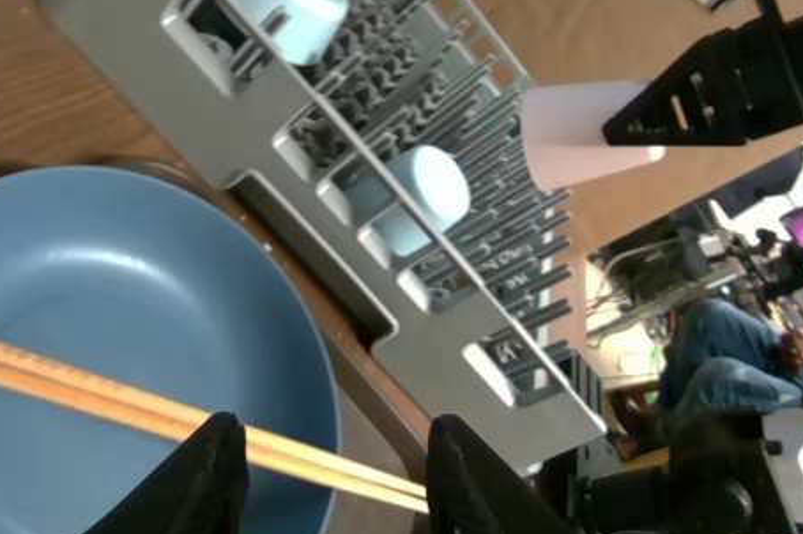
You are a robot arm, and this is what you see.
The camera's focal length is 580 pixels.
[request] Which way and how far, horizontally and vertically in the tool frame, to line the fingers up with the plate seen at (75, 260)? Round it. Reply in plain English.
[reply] In the end effector's frame, pointing the fingers straight at the plate seen at (75, 260) calls for a shift of 12 cm left and 6 cm down.
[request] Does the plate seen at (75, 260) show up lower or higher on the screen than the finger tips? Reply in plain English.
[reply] In the picture, the plate seen at (75, 260) appears higher than the finger tips.
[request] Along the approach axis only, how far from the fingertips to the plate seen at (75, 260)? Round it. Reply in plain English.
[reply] Counting only the direction the gripper points, the plate seen at (75, 260) is ahead of the jaw tips by 17 cm.
